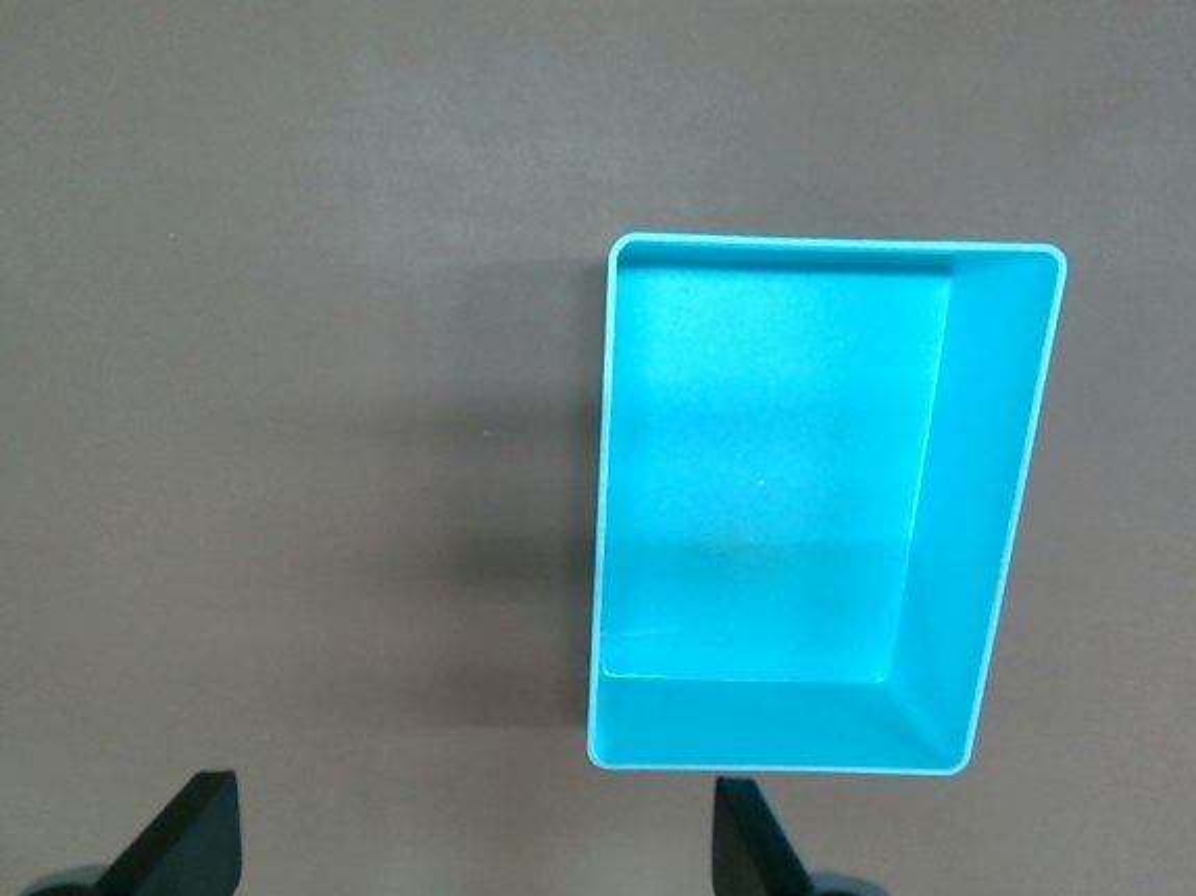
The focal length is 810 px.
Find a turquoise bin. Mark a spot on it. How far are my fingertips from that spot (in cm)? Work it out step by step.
Where the fingertips would meet: at (485, 796), depth ≈ 16.4 cm
Turquoise bin: at (821, 401), depth ≈ 54.0 cm
Forward = object depth − fingertip depth = 54.0 − 16.4 = 37.6 cm
Right of the fingertips ≈ 20.1 cm
Down from the fingertips ≈ -12.8 cm
Distance = √(forward² + right² + down²) = √(37.6² + 20.1² + (-12.8)²) = 44.5 cm
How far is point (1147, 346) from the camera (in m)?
0.528
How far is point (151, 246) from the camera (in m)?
0.516
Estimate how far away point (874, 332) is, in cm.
52.6
